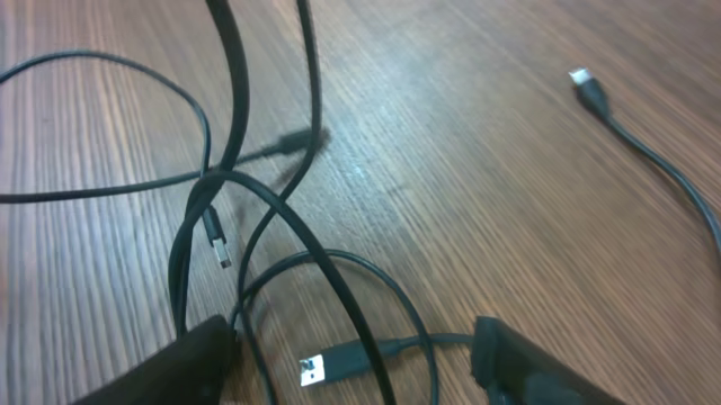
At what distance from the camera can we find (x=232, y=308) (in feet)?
0.641

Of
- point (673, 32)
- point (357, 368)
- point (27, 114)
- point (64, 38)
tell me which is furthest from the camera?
point (64, 38)

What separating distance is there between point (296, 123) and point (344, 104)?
32mm

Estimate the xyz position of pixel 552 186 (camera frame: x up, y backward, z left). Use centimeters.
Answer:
(0.8, -18.3, -9.8)

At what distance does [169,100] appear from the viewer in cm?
26.2

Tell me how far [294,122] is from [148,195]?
10.6cm

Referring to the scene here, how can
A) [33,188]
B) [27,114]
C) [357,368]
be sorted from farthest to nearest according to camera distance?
[27,114]
[33,188]
[357,368]

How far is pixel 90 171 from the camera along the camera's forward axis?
0.254m

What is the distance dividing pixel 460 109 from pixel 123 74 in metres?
0.258

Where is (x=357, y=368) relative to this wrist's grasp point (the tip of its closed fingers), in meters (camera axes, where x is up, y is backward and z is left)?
(-0.043, -0.075, 0.000)

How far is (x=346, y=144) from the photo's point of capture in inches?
8.55

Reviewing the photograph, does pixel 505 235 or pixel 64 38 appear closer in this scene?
pixel 505 235

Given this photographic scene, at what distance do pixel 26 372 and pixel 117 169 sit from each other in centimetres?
13.0

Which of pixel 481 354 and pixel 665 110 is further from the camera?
pixel 665 110

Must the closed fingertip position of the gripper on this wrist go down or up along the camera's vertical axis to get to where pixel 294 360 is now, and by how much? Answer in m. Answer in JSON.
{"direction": "down", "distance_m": 0.043}

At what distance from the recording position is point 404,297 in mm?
178

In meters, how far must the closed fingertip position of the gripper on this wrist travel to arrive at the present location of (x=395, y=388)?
0.088

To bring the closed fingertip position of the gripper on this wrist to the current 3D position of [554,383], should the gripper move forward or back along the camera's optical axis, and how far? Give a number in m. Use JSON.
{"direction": "back", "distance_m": 0.033}

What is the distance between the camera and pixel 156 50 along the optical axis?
0.939 ft

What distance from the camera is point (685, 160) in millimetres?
173

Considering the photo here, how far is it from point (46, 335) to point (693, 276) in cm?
33.7

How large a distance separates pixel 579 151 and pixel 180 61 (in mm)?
275

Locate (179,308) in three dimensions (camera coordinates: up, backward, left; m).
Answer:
(-0.059, -0.199, 0.097)

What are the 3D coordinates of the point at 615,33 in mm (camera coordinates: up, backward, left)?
(96, -206, -147)

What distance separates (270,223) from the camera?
209 mm

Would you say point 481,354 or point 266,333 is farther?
point 266,333

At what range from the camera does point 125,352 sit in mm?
199
